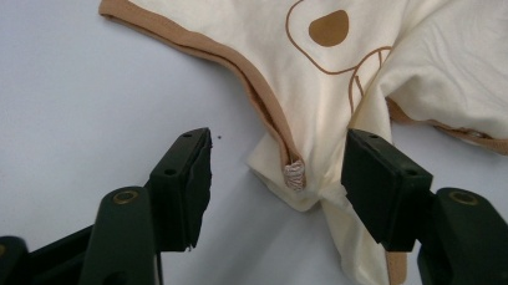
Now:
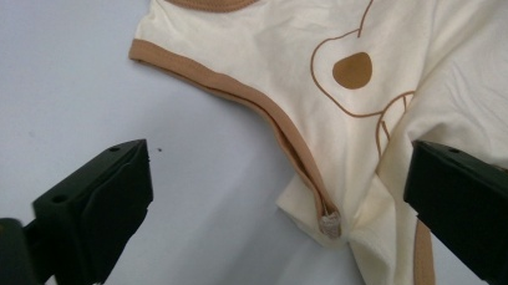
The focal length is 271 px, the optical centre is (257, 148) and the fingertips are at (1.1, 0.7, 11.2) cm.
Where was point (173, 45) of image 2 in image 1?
[146, 2]
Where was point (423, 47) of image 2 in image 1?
[402, 3]
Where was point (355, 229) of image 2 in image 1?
[326, 187]
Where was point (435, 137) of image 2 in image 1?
[409, 92]
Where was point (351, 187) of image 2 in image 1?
[321, 143]
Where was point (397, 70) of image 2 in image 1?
[374, 25]
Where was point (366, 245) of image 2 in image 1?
[338, 205]
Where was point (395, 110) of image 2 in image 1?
[369, 64]
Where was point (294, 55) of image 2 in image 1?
[270, 13]
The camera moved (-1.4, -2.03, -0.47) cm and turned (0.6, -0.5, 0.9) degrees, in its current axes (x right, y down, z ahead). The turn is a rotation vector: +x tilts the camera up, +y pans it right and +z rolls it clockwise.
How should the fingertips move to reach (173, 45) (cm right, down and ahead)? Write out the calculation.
Match in image 1: (146, 2)
Lens distortion: small
Corrected for the turn = (146, 2) rotated by (-0.6, 0.5, -0.9) degrees = (147, 8)
Disparity in y = 8 - 45 = -37 px
Pixels from centre = 8 - 148 = -140 px
Depth = (focal length * move down - pixels from centre * move ahead) / disparity = (271 * (-2.03) - (-140) * (-0.47)) / (-37) = (-550.13 - 65.8) / (-37) = -615.93 / (-37) = 16.6 cm
Right of the camera = (x - centre x) * depth / focal length = (173 - 257) * 16.6 / 271 = -5.1 cm
Down from the camera = (y - centre y) * depth / focal length = (45 - 148) * 16.6 / 271 = -6.3 cm
Offset = (right, down, depth) - fingertips = (-5.1, -6.3, 16.6) - (1.1, 0.7, 11.2) = (-6.2, -7.0, 5.4) cm
Between the fingers? no
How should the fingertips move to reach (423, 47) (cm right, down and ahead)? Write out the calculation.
Match in image 1: (402, 3)
Lens distortion: small
Corrected for the turn = (402, 3) rotated by (-0.6, 0.5, -0.9) degrees = (402, 4)
Disparity in y = 4 - 47 = -43 px
Pixels from centre = 4 - 148 = -144 px
Depth = (focal length * move down - pixels from centre * move ahead) / disparity = (271 * (-2.03) - (-144) * (-0.47)) / (-43) = (-550.13 - 67.68) / (-43) = -617.81 / (-43) = 14.4 cm
Right of the camera: about 9.0 cm
Down from the camera: about -5.5 cm
Offset = (right, down, depth) - fingertips = (9.0, -5.5, 14.4) - (1.1, 0.7, 11.2) = (7.9, -6.2, 3.2) cm
Between the fingers? no
